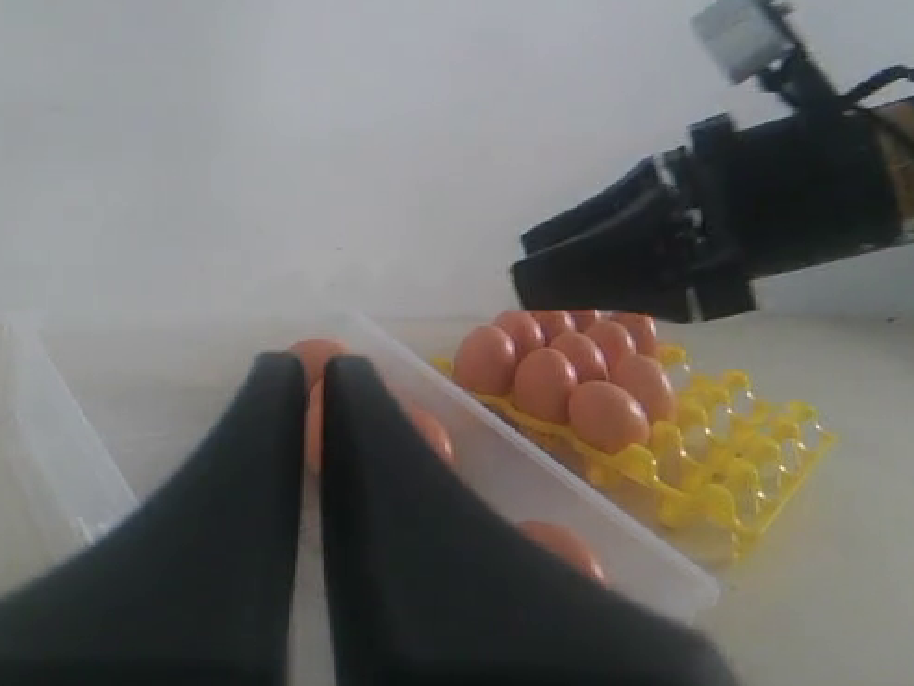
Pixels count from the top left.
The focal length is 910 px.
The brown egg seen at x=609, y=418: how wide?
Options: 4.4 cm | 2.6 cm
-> 4.4 cm
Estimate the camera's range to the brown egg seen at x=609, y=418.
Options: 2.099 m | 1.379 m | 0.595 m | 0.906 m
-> 0.595 m
